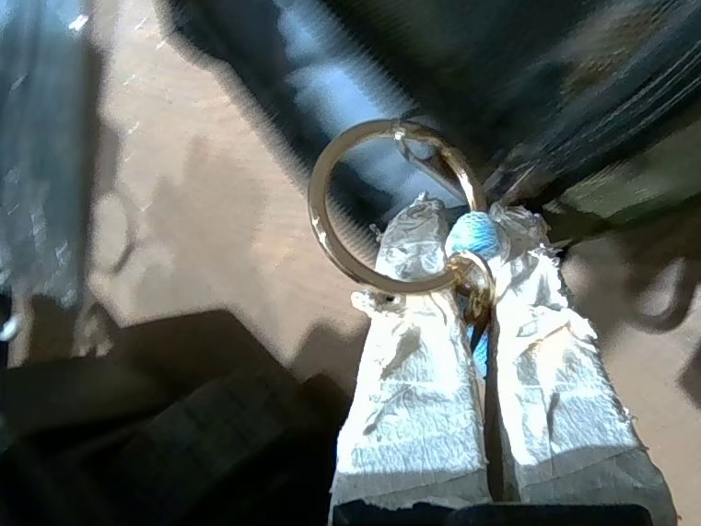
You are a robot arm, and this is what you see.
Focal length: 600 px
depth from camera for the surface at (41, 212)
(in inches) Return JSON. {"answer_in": 24.3}
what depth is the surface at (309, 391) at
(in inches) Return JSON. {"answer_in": 16.5}
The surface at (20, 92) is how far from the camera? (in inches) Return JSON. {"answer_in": 22.5}
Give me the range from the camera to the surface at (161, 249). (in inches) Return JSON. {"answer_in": 20.8}
